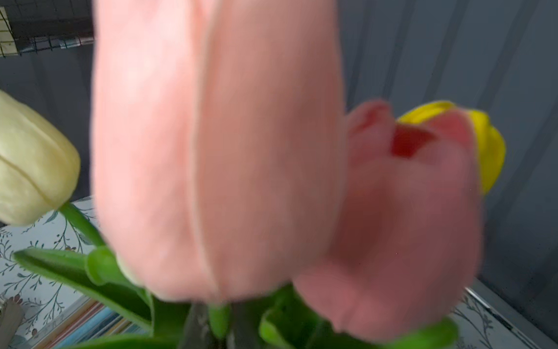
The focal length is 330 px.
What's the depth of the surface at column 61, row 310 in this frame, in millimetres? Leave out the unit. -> 352
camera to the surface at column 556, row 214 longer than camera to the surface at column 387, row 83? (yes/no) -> No.
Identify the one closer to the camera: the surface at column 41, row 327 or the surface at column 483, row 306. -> surface at column 41, row 327
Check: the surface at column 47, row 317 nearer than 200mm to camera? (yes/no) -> No.
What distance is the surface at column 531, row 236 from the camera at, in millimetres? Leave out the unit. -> 395
